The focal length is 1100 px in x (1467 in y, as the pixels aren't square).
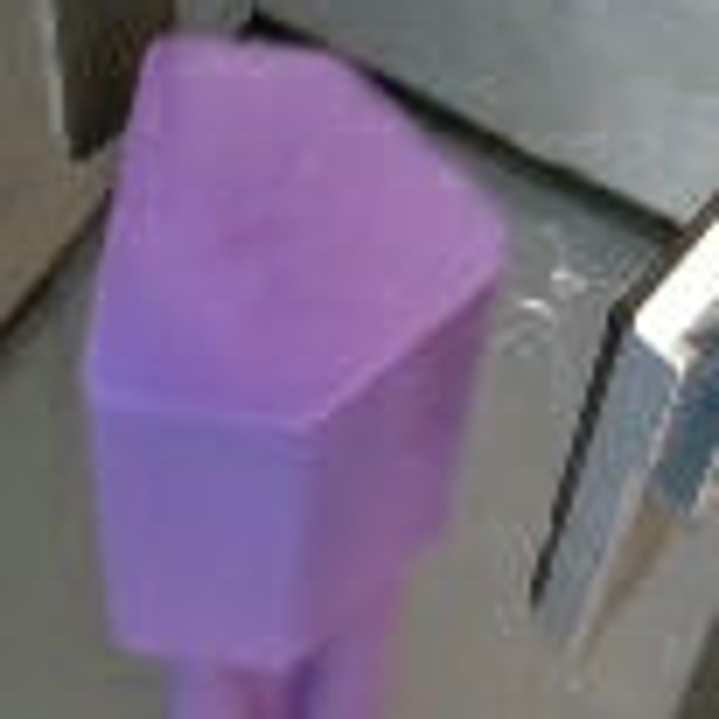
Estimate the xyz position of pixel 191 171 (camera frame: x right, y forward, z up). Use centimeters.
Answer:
(-2.2, 14.2, 1.8)

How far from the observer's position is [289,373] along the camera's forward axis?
12.7 cm

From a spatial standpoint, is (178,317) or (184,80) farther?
(184,80)

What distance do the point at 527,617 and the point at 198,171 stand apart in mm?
178

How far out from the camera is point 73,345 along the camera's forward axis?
327 mm

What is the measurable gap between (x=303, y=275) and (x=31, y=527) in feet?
0.596

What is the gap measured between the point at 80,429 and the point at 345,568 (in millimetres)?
182

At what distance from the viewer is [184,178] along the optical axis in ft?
0.464

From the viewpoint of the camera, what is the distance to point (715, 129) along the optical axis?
363mm

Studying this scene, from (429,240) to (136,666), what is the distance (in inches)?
6.41

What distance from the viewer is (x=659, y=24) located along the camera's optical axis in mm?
366

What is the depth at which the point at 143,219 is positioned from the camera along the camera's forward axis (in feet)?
0.449

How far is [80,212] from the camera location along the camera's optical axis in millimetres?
345

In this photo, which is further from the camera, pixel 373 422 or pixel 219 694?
pixel 219 694

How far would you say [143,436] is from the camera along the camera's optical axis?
124 millimetres

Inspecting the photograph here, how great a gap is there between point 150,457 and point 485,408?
214 millimetres

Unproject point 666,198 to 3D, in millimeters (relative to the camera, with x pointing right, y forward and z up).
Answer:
(98, 369, 38)

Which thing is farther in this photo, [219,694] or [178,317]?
[219,694]

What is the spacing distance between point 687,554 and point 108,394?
22.5 cm

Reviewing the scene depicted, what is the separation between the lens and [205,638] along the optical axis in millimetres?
146

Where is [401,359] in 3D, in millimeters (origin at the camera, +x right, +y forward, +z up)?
(5, 131, 0)
